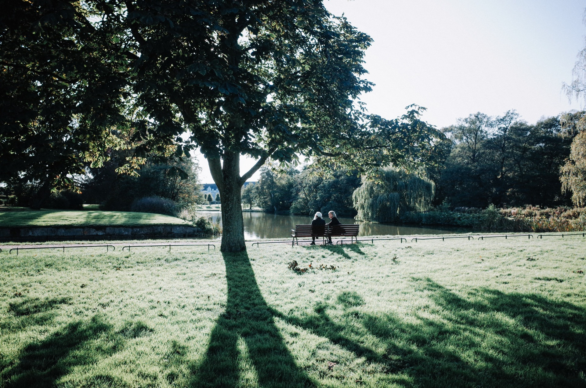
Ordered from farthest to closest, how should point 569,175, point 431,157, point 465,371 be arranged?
point 569,175, point 431,157, point 465,371

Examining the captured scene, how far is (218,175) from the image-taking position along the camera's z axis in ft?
30.5

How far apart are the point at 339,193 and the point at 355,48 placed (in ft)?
127

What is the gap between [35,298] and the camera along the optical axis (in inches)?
197

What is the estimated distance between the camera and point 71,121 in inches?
219

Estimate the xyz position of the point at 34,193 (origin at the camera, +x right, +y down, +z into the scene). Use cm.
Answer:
(-2281, -5, 2569)

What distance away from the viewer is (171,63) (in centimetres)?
465

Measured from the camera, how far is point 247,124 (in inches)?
204

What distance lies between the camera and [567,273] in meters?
6.44

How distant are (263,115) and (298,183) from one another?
52584 mm

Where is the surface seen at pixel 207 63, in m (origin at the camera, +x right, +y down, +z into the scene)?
(-1.28, -1.95, 4.34)

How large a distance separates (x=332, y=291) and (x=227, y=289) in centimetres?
204

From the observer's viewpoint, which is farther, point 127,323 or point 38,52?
point 38,52

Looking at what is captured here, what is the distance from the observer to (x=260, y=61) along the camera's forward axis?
6.28 m

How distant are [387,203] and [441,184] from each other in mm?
18265

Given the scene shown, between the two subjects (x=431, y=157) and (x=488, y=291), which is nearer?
(x=488, y=291)

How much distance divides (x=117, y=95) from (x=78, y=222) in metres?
15.9

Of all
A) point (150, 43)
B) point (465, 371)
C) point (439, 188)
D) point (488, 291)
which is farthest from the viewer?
point (439, 188)

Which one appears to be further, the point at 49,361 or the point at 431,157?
the point at 431,157

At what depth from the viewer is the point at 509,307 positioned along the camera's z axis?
4.61 m

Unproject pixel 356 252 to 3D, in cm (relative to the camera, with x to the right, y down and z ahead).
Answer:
(206, 192, 953)

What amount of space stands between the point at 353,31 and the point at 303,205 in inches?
1710

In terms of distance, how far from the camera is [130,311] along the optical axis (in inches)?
175
